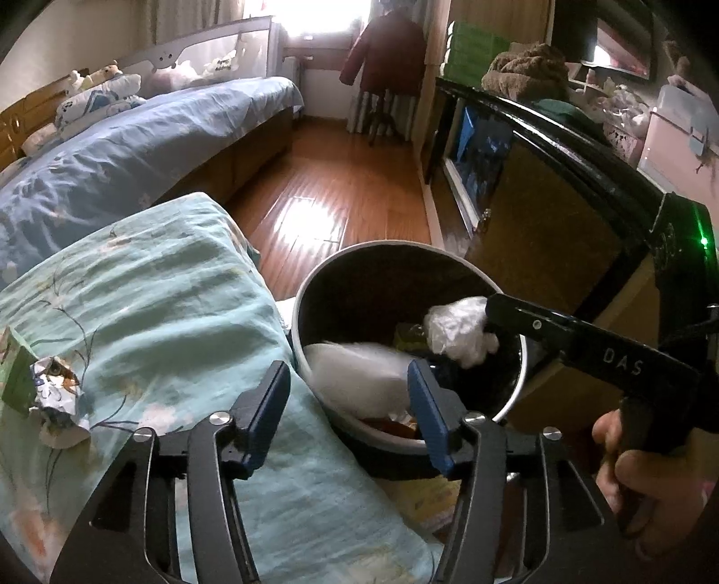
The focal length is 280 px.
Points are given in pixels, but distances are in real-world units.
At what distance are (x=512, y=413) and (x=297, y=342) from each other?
0.39 meters

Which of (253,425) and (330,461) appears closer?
(253,425)

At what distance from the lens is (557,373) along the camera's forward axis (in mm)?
286

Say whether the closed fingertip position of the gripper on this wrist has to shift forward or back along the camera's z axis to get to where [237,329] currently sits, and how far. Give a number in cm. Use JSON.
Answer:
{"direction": "forward", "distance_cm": 3.9}

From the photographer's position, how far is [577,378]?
0.26 m

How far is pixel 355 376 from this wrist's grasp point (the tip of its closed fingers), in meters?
0.04

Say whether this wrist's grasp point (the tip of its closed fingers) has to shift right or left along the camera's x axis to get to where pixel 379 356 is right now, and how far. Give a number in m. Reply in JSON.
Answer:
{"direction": "right", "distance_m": 0.023}

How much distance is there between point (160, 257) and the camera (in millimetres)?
204

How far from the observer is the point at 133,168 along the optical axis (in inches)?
17.87

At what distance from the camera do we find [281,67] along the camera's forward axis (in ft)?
4.23

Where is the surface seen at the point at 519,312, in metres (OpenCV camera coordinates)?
(0.099, 0.010, 0.137)

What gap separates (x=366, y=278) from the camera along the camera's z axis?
0.29 metres

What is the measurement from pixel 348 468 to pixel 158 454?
0.10m

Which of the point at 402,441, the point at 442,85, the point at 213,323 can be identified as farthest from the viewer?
the point at 442,85

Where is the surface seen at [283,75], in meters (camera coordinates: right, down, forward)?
(-0.404, -1.414, 1.340)

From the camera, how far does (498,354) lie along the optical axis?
0.755 feet

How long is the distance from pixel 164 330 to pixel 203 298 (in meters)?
0.04

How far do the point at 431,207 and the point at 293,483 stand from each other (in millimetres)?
1176

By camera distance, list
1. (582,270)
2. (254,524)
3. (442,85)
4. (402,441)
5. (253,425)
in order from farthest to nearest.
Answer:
1. (442,85)
2. (582,270)
3. (402,441)
4. (254,524)
5. (253,425)

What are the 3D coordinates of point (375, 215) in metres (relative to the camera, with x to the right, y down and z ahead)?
(0.127, -0.355, 1.191)

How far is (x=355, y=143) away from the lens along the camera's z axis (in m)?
1.87

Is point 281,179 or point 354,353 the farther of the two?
point 281,179

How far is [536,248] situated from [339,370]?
36.1cm

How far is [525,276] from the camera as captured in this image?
0.37 metres

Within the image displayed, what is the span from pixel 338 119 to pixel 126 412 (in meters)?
2.62

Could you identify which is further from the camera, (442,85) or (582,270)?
(442,85)

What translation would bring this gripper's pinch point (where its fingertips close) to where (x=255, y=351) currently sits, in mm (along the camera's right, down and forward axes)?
(-56, 0, 34)
